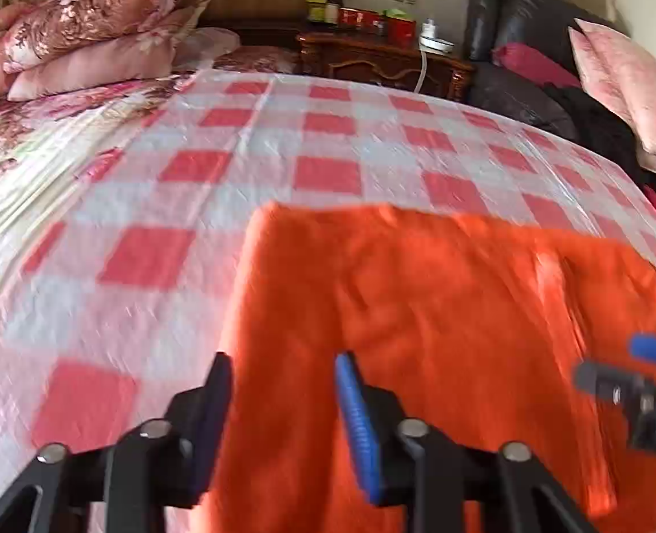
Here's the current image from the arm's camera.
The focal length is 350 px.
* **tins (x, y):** <367, 20>
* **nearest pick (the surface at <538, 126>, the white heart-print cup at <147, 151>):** Can't see any white heart-print cup
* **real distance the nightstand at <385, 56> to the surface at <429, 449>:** 112 cm
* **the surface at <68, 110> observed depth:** 69 cm
